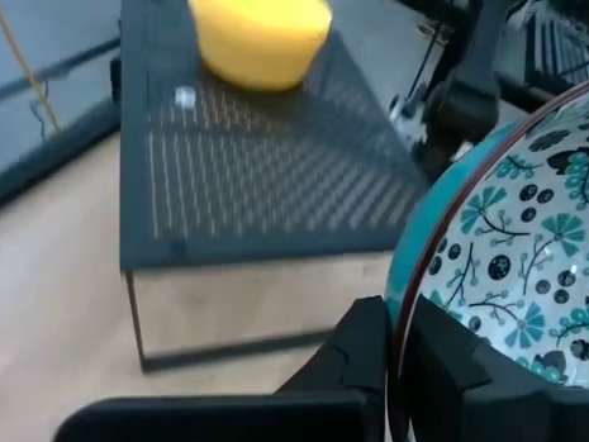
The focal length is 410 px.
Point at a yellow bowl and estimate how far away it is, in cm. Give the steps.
Position in the image: (260, 36)
Endpoints: (199, 44), (322, 44)
Apparent size = 322 - 199 = 123 px
Real size ≈ 10.3 cm
Distance = focal length · real size / apparent size = 410 · 10.3 / 123 = 34.3 cm
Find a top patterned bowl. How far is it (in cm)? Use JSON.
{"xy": [578, 253], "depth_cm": 14.6}
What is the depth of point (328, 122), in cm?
36.2
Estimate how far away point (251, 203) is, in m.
0.274
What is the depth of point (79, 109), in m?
1.673
